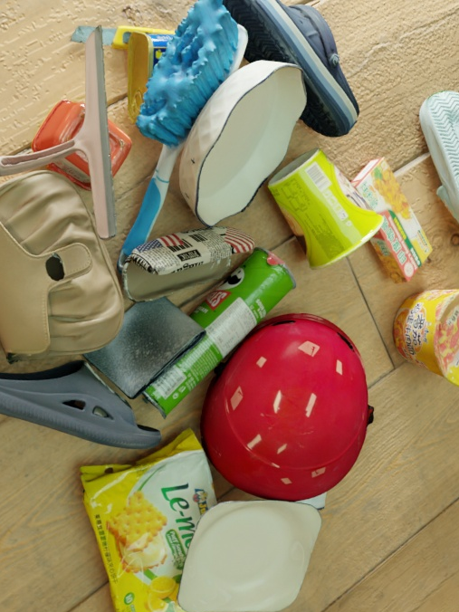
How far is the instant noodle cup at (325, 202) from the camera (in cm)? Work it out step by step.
Edges: (289, 162), (350, 254)
Physical size ~ 13.8 cm
Size in the image = sqrt((350 - 289)**2 + (254 - 162)**2) = 110 px
Focal length ~ 830 px
Distance = focal length * physical size / size in the image = 830 * 13.8 / 110 = 104.1 cm
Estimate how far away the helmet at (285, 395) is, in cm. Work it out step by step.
Edges: (285, 314), (285, 501)
Physical size ~ 22.4 cm
Size in the image = 501 - 314 = 187 px
Distance = focal length * physical size / size in the image = 830 * 22.4 / 187 = 99.4 cm
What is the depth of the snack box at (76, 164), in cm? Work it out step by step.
Edges: (42, 123), (119, 168)
Physical size ~ 9.8 cm
Size in the image = sqrt((119 - 42)**2 + (168 - 123)**2) = 89 px
Distance = focal length * physical size / size in the image = 830 * 9.8 / 89 = 91.4 cm
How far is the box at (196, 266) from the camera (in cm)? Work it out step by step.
Edges: (122, 279), (253, 240)
Physical size ~ 16.0 cm
Size in the image = sqrt((253 - 122)**2 + (279 - 240)**2) = 137 px
Distance = focal length * physical size / size in the image = 830 * 16.0 / 137 = 96.9 cm
